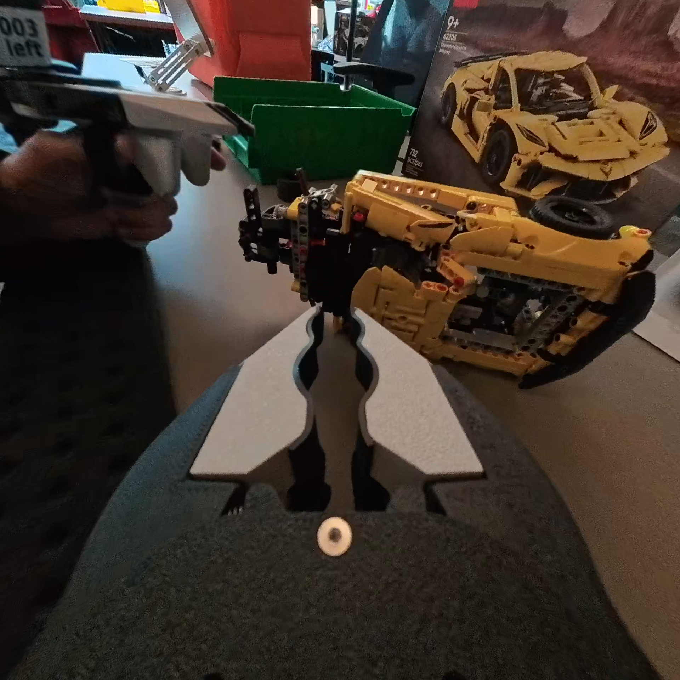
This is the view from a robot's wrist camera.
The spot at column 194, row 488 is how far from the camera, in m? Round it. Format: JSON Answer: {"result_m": 0.06}
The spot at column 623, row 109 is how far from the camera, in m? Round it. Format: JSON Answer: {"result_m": 0.32}
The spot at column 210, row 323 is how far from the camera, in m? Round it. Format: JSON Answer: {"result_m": 0.25}
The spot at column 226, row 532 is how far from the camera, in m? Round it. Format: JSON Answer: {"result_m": 0.05}
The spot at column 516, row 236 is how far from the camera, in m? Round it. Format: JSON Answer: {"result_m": 0.16}
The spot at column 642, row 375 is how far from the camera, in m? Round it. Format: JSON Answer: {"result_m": 0.26}
